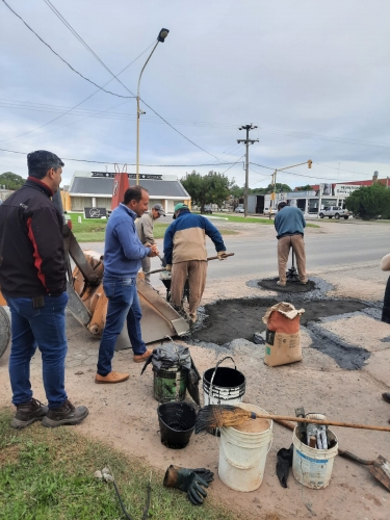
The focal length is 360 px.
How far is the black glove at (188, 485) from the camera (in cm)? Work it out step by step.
Opposite edges: (164, 477), (207, 494)
Real size: about 29.9 cm
Size in the image = sqrt((207 - 164)^2 + (494 - 477)^2) = 46 px
Distance = focal length * real size / size in the image = 360 * 29.9 / 46 = 234.0 cm
